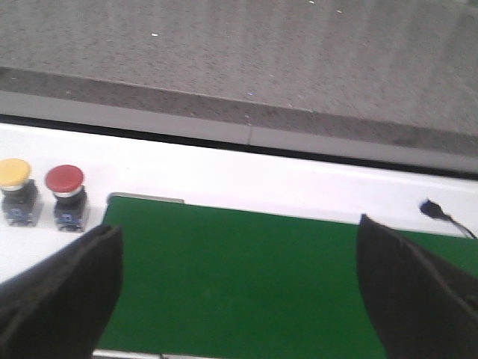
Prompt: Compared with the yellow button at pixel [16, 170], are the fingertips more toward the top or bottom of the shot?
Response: bottom

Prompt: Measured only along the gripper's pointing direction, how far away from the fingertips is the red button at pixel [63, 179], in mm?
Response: 259 millimetres

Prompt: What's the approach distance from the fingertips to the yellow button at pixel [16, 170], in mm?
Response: 262 millimetres

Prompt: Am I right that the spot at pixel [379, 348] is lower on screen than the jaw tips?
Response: yes

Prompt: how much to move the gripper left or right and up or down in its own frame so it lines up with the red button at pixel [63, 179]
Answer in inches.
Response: 7.0 inches left, then 3.0 inches down

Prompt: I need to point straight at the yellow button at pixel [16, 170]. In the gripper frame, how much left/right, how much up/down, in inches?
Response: 8.9 inches left, then 2.7 inches down

